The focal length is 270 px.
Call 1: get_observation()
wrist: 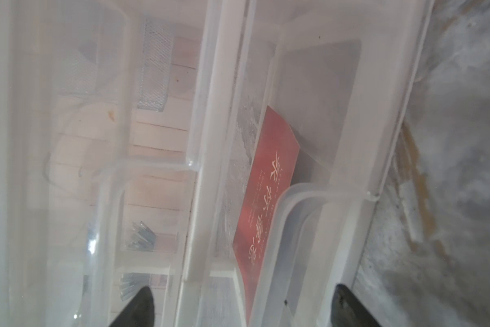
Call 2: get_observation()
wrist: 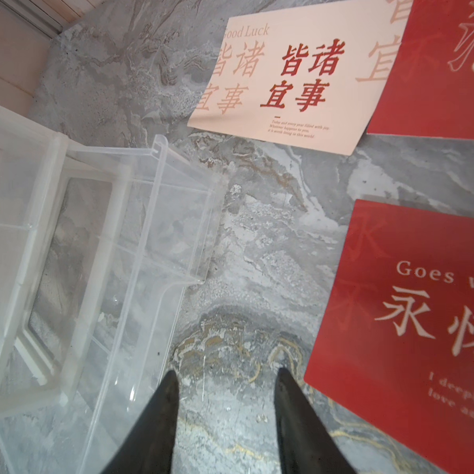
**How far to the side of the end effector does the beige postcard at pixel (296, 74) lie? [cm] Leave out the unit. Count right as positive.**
+4

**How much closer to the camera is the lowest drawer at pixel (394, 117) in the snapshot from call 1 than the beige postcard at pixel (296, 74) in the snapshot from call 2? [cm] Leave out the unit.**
7

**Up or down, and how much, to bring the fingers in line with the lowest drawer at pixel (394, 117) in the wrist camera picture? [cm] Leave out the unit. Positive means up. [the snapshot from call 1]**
+5

